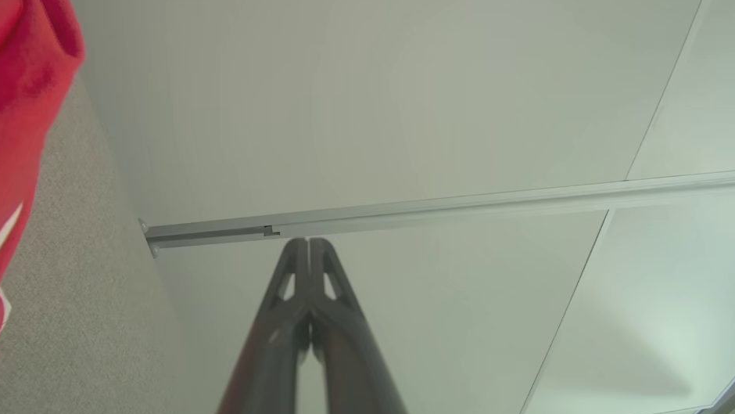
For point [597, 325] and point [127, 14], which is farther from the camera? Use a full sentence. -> Of point [597, 325] and point [127, 14], the one sitting further away is point [597, 325].
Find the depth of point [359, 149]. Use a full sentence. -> In this image, the depth of point [359, 149] is roughly 0.720 meters.
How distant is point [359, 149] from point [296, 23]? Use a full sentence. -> A string stretched from point [296, 23] to point [359, 149] would measure 0.239 meters.
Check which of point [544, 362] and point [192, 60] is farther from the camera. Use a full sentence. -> Of the pair point [544, 362] and point [192, 60], the one farther out is point [544, 362].
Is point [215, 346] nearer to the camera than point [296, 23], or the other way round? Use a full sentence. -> The nearer to the camera, of point [296, 23] and point [215, 346], is point [296, 23].
